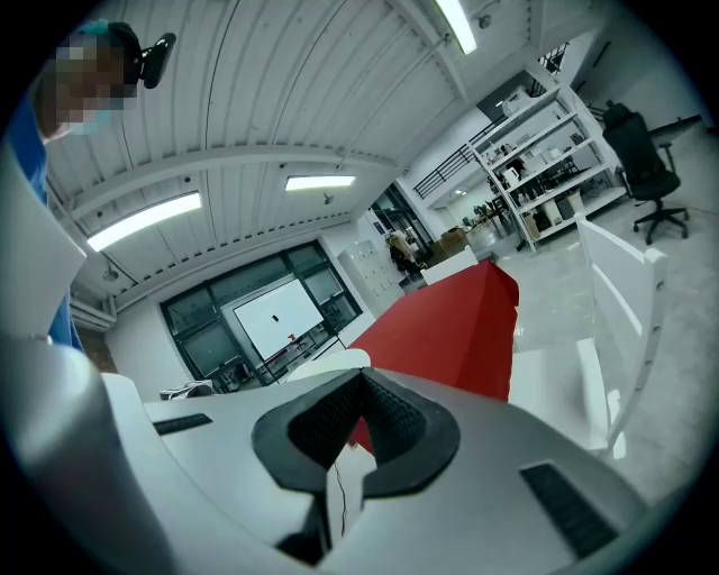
Question: Is point 381,330 less than 4.1 ft away from where the picture was taken?
a) Yes
b) No
Answer: a

Question: what is distance between point 445,327 and point 342,340
a) 9.3 ft
b) 5.2 ft
Answer: a

Question: What's the depth of the table at 449,326 in this frame?
a) 10.8 ft
b) 2.6 ft
c) 5.3 ft
d) 1.3 ft
Answer: d

Question: Based on this photo, what's the distance between the table at 449,326 and point 221,329?
a) 10.5 ft
b) 4.4 ft
c) 6.8 ft
Answer: a

Question: Depth difference? point 342,340 vs. point 493,323.
a) 2.0 ft
b) 8.6 ft
c) 4.2 ft
Answer: b

Question: Along the viewing direction, how far away is point 221,329?
a) 2.4 ft
b) 7.4 ft
c) 1.4 ft
d) 4.2 ft
Answer: b

Question: From where the camera sits, does point 365,259 lie nearer than point 294,284?
a) No
b) Yes
Answer: a

Question: depth of point 445,327
a) 5.9 ft
b) 2.8 ft
c) 1.3 ft
d) 0.6 ft
Answer: c

